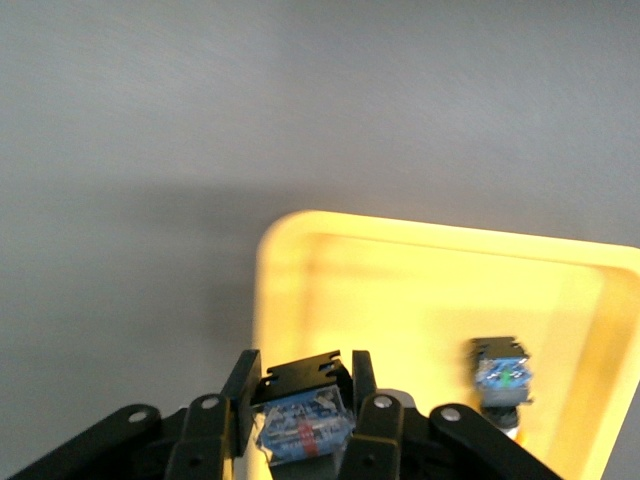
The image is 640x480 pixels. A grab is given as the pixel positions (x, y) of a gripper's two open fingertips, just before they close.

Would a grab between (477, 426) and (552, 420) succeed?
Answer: No

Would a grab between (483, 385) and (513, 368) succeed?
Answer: No

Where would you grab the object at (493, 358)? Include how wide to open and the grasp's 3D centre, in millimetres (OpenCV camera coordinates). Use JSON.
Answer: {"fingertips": [[455, 383], [536, 375]], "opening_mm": 59, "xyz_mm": [132, 105, 293]}

